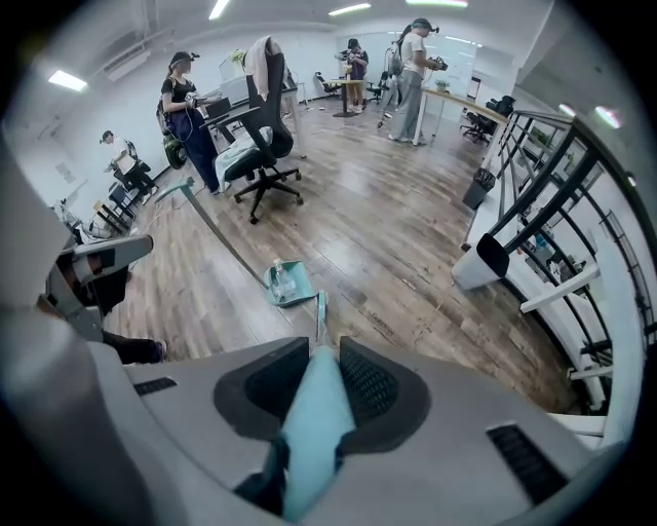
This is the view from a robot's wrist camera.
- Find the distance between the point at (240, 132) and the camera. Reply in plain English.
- That's 276.0 centimetres.
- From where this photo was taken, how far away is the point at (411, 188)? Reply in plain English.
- Its depth is about 118.1 centimetres.
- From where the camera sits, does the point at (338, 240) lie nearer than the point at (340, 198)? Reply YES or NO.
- YES.
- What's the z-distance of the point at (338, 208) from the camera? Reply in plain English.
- About 112.4 centimetres from the camera.
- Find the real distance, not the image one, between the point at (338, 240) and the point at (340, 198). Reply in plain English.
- It's about 41.4 centimetres.
